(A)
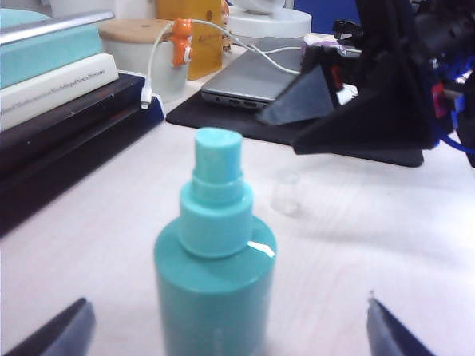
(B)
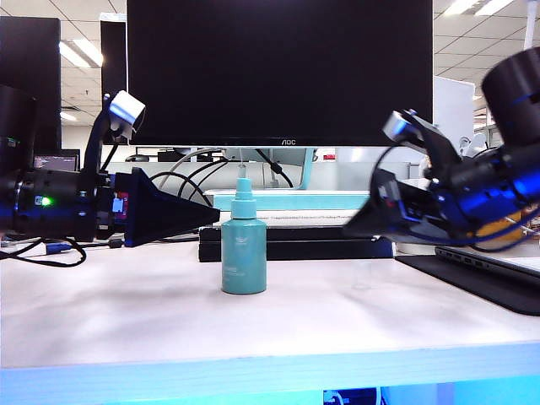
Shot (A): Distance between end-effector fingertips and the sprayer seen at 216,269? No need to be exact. Approximately 33 millimetres.
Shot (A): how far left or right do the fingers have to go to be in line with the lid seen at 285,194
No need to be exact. 26 millimetres right.
